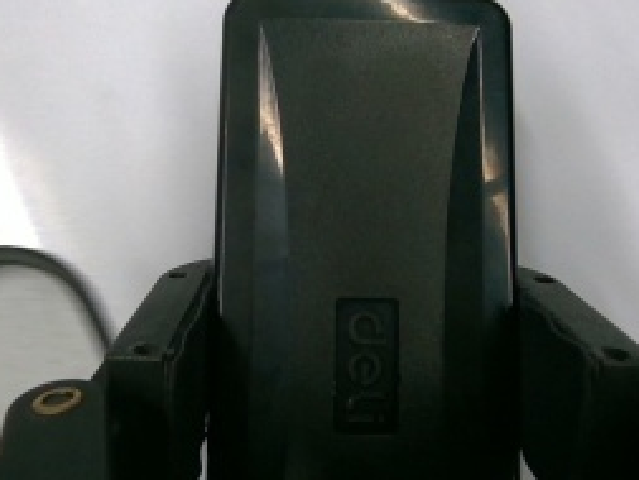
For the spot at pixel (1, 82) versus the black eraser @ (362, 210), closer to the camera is the black eraser @ (362, 210).
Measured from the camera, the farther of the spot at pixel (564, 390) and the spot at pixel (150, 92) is the spot at pixel (150, 92).
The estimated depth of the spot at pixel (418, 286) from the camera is 7.8 centimeters.
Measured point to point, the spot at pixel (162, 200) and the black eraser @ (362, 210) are 5.3 centimeters apart.
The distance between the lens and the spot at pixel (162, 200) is 11.5 centimeters.
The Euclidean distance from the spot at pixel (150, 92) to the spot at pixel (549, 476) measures 10.2 centimeters.
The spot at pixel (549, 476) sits 7.0 centimeters from the camera.
